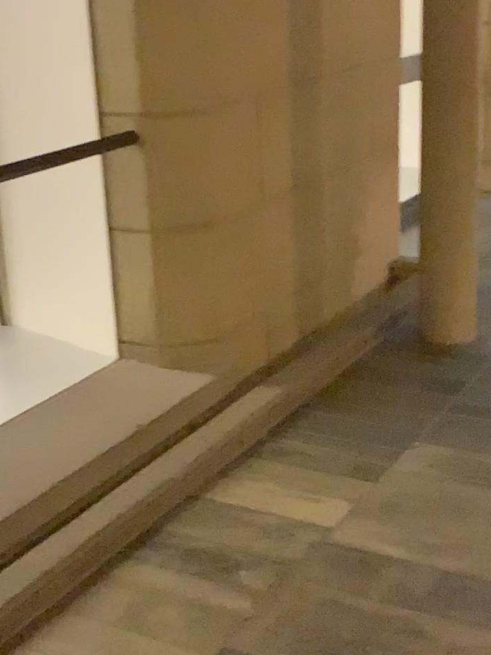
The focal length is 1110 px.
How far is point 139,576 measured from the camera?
2.74 metres

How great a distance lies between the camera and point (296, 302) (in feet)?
14.1

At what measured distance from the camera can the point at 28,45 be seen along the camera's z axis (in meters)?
3.86

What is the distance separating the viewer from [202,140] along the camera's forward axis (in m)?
3.66

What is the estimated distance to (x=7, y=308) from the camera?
4231 mm

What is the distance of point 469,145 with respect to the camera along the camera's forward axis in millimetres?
4129

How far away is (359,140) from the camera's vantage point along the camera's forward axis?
14.7ft

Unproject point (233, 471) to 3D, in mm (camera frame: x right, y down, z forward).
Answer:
(-35, 421, 3275)

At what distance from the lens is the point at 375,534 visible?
2905mm

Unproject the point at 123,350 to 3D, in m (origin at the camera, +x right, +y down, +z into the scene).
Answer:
(-0.42, 0.08, 3.86)

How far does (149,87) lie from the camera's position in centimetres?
347

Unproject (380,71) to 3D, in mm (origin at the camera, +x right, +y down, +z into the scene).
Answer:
(552, -1044, 4536)
